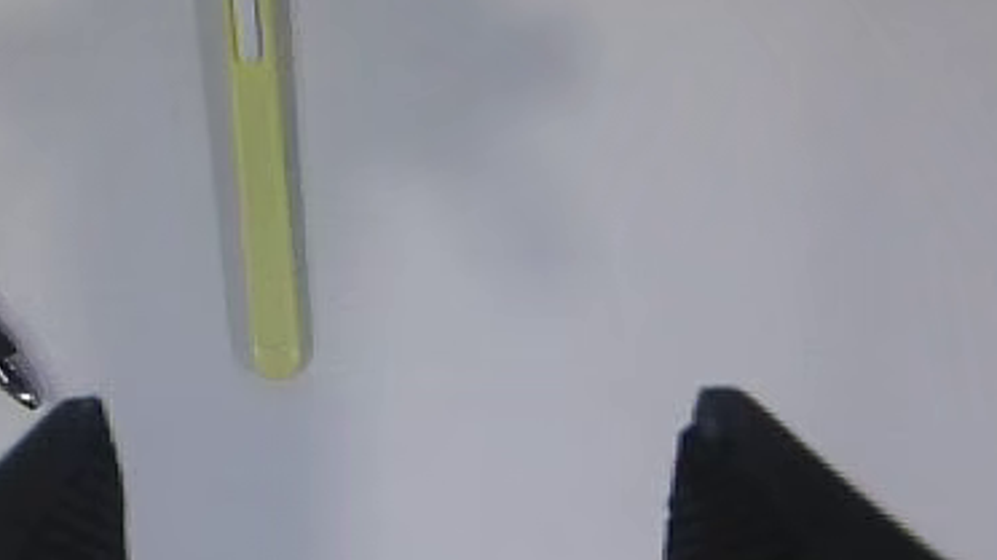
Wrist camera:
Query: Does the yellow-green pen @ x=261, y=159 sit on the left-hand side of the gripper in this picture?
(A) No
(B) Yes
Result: B
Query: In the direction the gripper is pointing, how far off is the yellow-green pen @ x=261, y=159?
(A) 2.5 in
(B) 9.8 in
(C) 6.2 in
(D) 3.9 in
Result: B
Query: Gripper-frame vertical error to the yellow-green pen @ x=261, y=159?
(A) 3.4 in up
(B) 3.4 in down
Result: B
